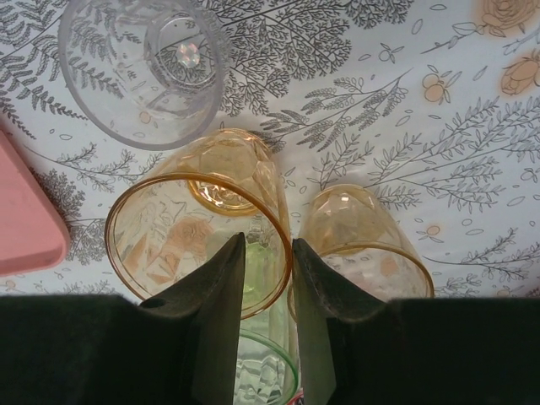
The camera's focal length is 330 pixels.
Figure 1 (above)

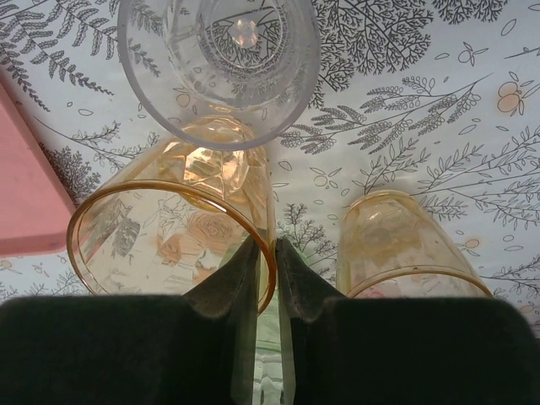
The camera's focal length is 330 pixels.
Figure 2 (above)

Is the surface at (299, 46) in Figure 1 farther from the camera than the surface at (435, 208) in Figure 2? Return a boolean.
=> False
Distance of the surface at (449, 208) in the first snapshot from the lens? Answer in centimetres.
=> Approx. 22.5 centimetres
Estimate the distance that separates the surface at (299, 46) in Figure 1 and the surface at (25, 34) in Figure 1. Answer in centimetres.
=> Approx. 15.8 centimetres
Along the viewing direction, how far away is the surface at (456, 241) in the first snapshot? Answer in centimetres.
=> Approx. 23.8 centimetres
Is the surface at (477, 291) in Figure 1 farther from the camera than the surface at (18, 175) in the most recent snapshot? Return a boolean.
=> True
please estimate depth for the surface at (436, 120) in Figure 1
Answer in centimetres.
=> Approx. 19.6 centimetres
